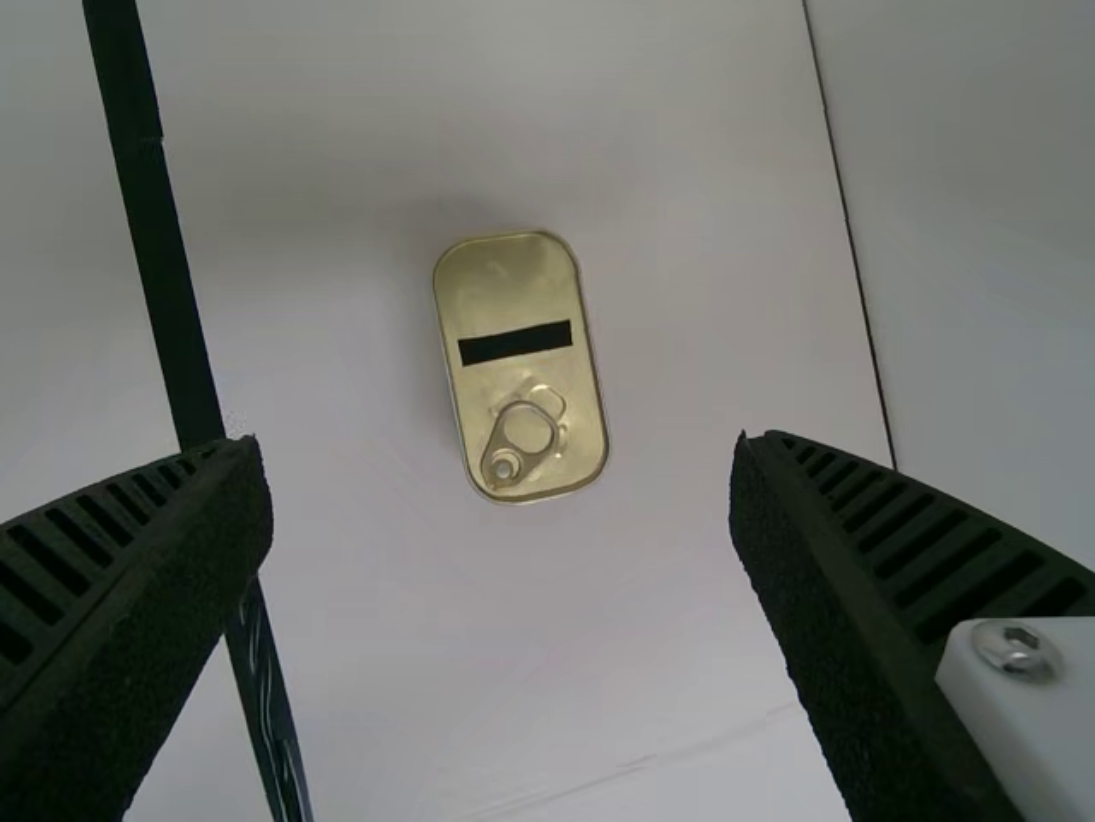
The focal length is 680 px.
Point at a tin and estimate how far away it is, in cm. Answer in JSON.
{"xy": [514, 291], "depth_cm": 25.2}
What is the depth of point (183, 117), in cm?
27.4
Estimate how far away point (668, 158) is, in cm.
31.4
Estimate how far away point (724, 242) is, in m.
0.32
